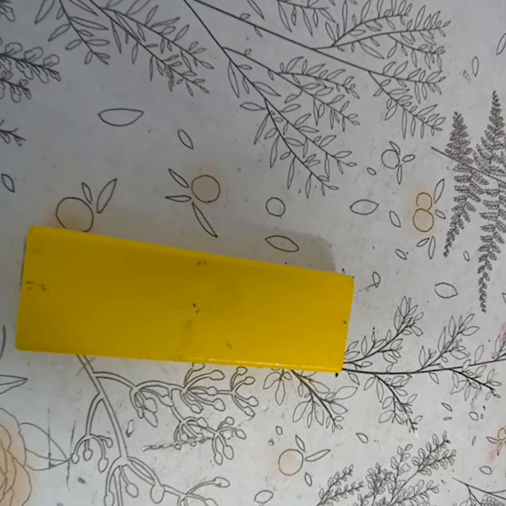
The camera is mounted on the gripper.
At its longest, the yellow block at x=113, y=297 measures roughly 0.089 metres.
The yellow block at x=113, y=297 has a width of 0.028 metres.
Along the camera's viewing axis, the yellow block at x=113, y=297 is 0.128 metres out.
